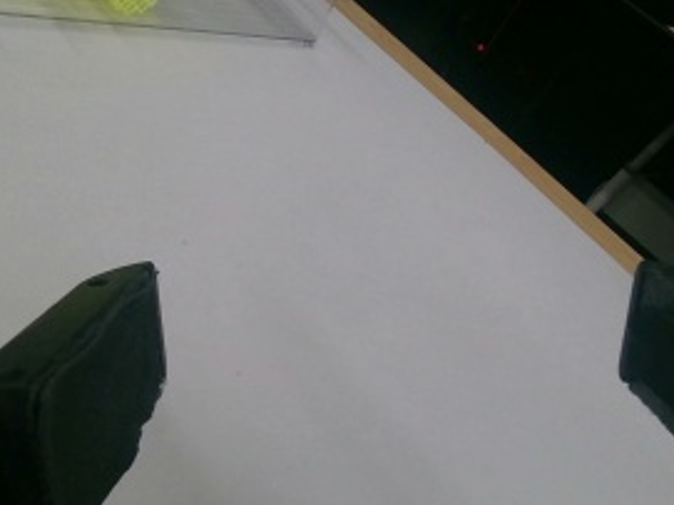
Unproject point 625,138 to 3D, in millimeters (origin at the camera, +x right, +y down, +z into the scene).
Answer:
(813, -322, 1503)

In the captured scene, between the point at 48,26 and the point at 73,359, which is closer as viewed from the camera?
the point at 73,359

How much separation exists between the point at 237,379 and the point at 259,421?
1.7 centimetres

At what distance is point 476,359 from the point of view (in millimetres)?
253

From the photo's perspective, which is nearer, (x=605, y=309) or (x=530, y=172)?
(x=605, y=309)

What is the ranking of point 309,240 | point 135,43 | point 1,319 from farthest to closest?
1. point 135,43
2. point 309,240
3. point 1,319

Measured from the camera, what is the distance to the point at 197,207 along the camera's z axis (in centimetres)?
23.8

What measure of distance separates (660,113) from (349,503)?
1.601 meters

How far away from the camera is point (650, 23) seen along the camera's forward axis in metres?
1.064

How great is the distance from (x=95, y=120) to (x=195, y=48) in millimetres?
106

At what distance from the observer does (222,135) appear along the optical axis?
0.927 feet

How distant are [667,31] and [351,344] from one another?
1.171 meters

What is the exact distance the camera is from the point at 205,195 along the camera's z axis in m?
0.246

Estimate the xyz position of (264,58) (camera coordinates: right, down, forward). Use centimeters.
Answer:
(-4.8, -12.9, 35.9)

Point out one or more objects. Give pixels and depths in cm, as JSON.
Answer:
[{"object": "tray", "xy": [230, 11], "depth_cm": 34.1}]

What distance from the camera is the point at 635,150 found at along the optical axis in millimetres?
1505

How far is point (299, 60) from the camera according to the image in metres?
0.381

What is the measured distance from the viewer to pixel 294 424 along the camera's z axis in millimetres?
187
